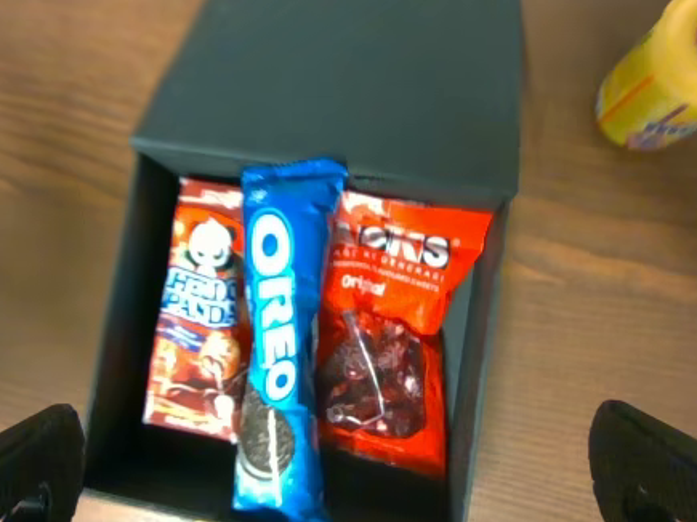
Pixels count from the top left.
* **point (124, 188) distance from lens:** 0.349m
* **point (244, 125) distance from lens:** 0.270m
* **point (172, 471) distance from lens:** 0.287m
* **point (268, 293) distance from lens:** 0.246m
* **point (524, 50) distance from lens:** 0.336m
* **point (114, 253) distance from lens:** 0.346m
